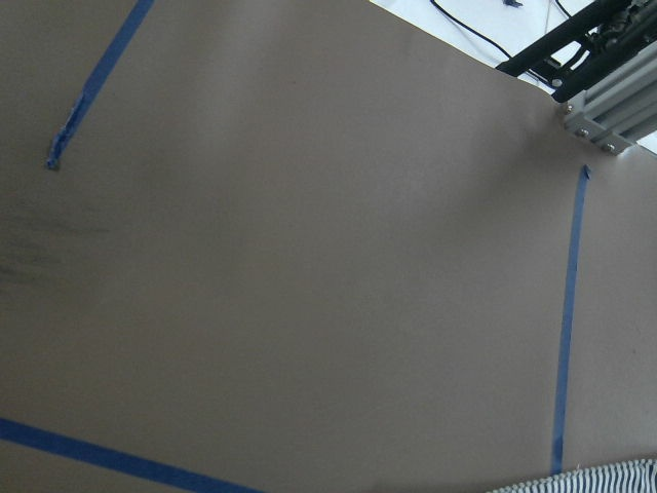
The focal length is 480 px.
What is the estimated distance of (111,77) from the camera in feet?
1.06

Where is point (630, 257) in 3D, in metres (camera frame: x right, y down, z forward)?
(0.277, 0.007, 0.437)

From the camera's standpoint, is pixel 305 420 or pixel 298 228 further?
pixel 298 228

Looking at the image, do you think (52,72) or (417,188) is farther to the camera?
(417,188)

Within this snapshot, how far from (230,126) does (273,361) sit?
0.17 m

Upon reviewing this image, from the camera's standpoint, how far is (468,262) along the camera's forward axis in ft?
1.24

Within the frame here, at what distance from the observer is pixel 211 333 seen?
29.8 cm

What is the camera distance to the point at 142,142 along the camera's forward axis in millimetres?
319

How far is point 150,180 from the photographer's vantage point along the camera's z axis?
31.3 cm

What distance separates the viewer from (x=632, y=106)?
407 mm

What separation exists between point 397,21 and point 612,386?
1.179 ft

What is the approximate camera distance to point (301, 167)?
35.3cm

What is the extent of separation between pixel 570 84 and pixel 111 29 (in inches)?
18.04

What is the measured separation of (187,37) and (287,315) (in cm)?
21.8

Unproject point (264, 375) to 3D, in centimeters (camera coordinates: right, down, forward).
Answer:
(-4.1, 8.0, 30.1)

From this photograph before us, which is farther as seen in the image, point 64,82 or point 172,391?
point 64,82

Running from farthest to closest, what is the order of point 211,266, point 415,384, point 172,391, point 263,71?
point 263,71, point 415,384, point 211,266, point 172,391

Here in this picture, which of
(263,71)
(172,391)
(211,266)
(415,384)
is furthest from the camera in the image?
(263,71)

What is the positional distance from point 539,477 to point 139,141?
1.190ft

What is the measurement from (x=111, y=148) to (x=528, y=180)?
33.7 centimetres

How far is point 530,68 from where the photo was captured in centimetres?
55.8

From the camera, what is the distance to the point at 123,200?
30.4 centimetres

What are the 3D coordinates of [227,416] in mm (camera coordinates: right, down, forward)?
(-61, 101, 288)
